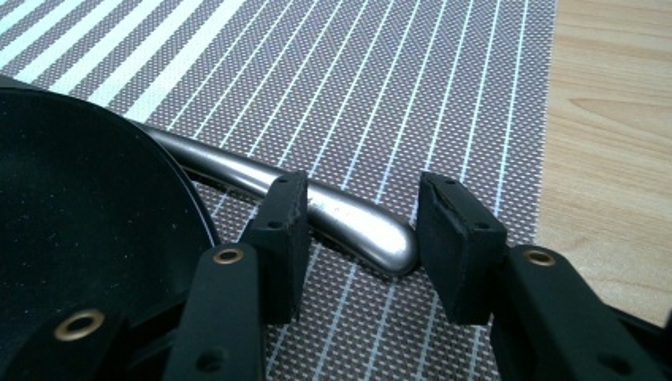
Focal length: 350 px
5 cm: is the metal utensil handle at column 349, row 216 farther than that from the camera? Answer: Yes.
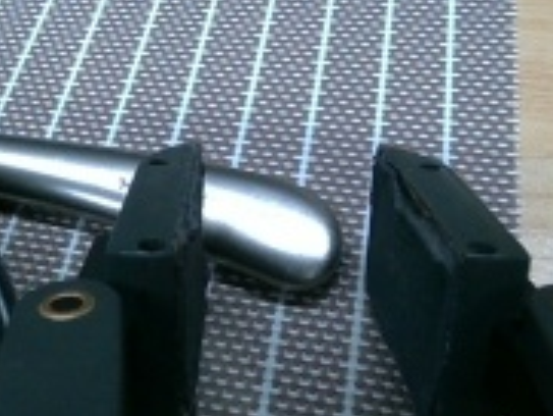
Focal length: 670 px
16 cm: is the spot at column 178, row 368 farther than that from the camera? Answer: No.
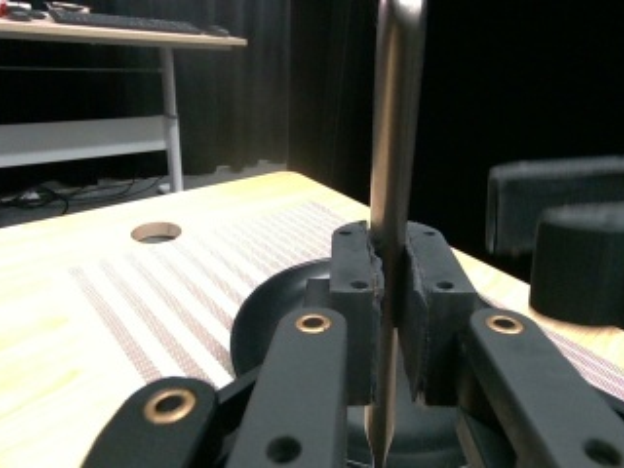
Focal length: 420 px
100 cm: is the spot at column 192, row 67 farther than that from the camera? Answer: Yes.
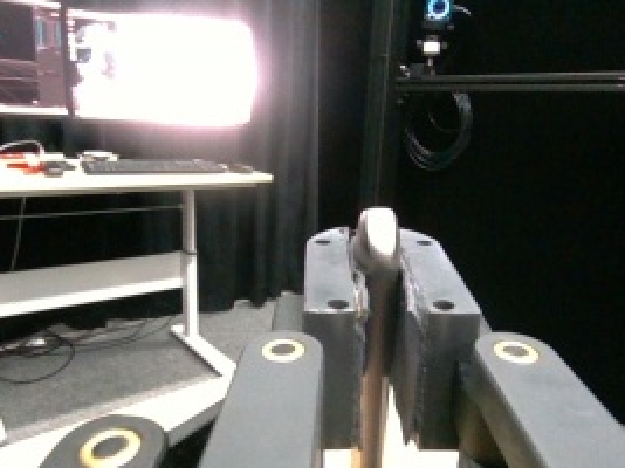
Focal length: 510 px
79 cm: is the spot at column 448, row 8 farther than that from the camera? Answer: Yes.
